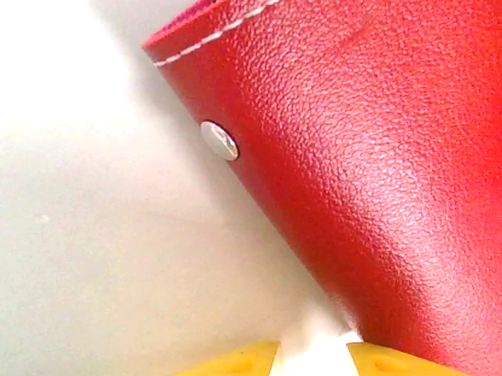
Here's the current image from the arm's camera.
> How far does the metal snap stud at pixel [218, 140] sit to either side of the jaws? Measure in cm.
left: 1.4 cm
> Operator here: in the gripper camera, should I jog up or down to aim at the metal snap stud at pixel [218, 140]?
up
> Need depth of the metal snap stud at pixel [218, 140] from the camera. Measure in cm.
6.9 cm
